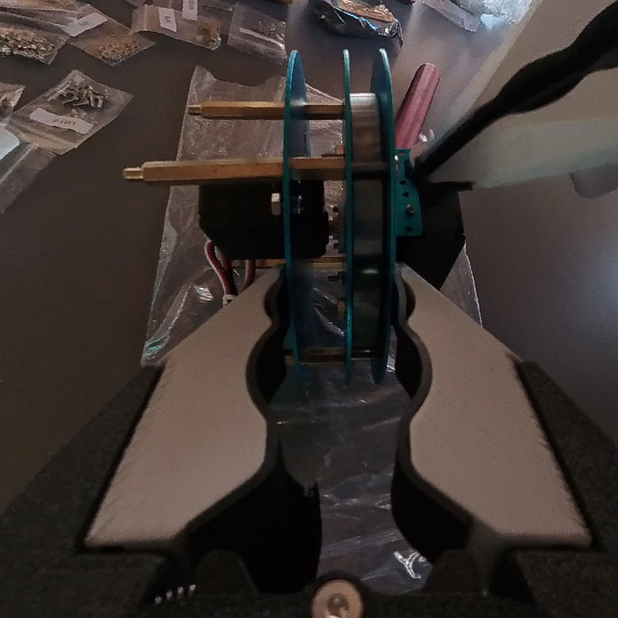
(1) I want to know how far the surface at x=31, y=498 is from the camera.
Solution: about 7.0cm
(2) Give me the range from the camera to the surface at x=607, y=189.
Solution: about 15.4cm
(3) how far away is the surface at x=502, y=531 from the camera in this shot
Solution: about 6.1cm
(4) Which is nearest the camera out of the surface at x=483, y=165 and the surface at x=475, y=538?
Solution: the surface at x=475, y=538
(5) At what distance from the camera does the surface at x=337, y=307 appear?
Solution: about 16.4cm
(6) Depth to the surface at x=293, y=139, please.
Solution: about 13.1cm
